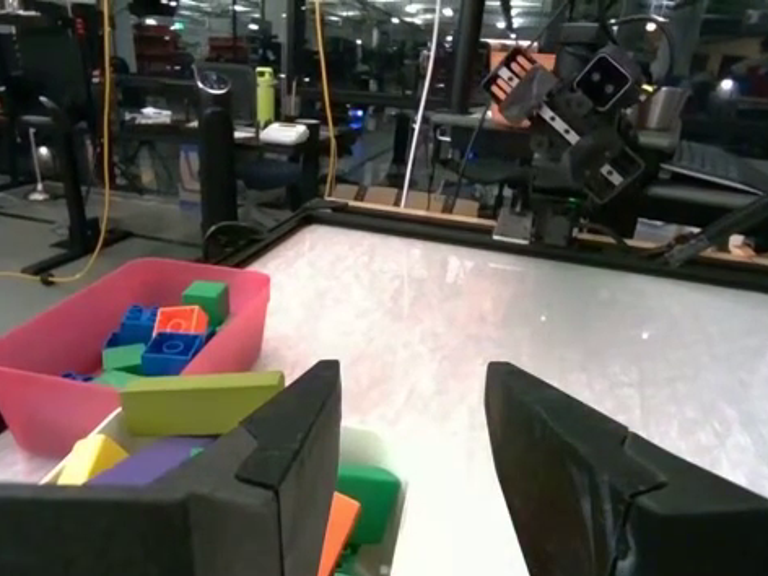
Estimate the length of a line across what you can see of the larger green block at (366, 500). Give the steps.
Physical span ≈ 3.4 cm
Edges: (364, 545), (369, 465)
Span in pixels = √((369 − 364)² + (545 − 465)²) = 80 px
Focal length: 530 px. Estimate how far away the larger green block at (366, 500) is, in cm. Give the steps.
Depth = focal length × physical span / span in pixels = 530 × 3.4 / 80 = 22.5 cm
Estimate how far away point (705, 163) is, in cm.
97.6
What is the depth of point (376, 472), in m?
0.231
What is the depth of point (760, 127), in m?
2.756
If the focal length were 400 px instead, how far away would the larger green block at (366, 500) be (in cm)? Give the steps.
Depth = focal length × physical span / span in pixels = 400 × 3.4 / 80 = 17.0 cm
